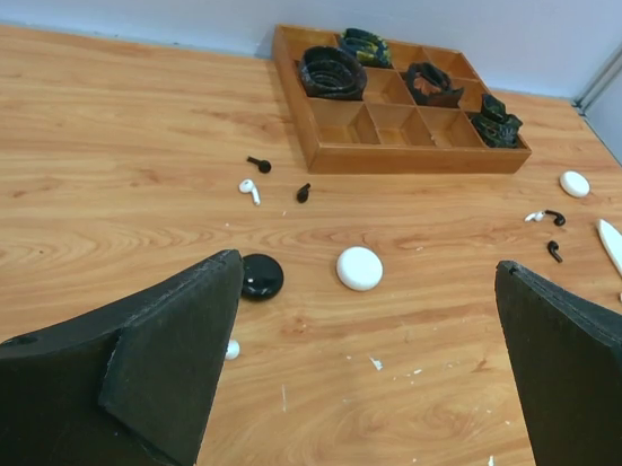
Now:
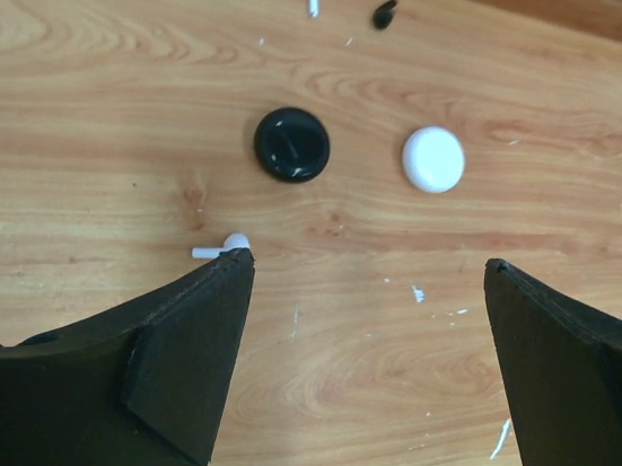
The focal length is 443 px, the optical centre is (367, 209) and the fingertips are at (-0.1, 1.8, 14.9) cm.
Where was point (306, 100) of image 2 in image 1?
[262, 251]
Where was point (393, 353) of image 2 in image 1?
[369, 412]
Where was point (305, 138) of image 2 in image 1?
[265, 269]
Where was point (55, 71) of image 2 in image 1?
[102, 266]
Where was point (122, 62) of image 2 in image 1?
[142, 253]
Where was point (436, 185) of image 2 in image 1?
[366, 283]
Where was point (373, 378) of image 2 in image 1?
[357, 435]
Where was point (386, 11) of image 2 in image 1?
[304, 191]
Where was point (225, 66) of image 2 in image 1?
[206, 242]
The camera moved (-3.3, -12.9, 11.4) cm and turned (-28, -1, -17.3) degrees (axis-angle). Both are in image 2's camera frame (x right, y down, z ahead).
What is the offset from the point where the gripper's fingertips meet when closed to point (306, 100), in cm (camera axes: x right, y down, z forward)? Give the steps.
Match in image 1: (262, 251)
Lens distortion: small
With the camera's turn undone = (262, 251) rotated by (28, 1, 17.3) degrees = (287, -8)
Shift in y = -8 - 100 = -108 px
Pixels from centre = -8 - 209 = -217 px
Depth = (focal length * move down - pixels from centre * move ahead) / shift = (443 * (-12.9) - (-217) * 11.4) / (-108) = (-5714.7 - (-2473.8)) / (-108) = -3240.9 / (-108) = 30.0 cm
Right of the camera = (x - centre x) * depth / focal length = (306 - 367) * 30.0 / 443 = -4.1 cm
Down from the camera = (y - centre y) * depth / focal length = (100 - 209) * 30.0 / 443 = -7.4 cm
Offset = (right, down, depth) - fingertips = (-4.1, -7.4, 30.0) - (-0.1, 1.8, 14.9) = (-4.0, -9.2, 15.1) cm
Would the fingertips close on that exact spot? no
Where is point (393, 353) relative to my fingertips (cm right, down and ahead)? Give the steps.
Match in image 1: (369, 412)
Lens distortion: small
With the camera's turn undone = (369, 412) rotated by (28, 1, 17.3) degrees = (352, 179)
Shift in y = 179 - 353 = -174 px
Pixels from centre = 179 - 209 = -30 px
Depth = (focal length * move down - pixels from centre * move ahead) / shift = (443 * (-12.9) - (-30) * 11.4) / (-174) = (-5714.7 - (-342)) / (-174) = -5372.7 / (-174) = 30.9 cm
Right of the camera = (x - centre x) * depth / focal length = (393 - 367) * 30.9 / 443 = 1.8 cm
Down from the camera = (y - centre y) * depth / focal length = (353 - 209) * 30.9 / 443 = 10.0 cm
Offset = (right, down, depth) - fingertips = (1.8, 10.0, 30.9) - (-0.1, 1.8, 14.9) = (1.9, 8.2, 16.0) cm
Would the fingertips close on that exact spot? no
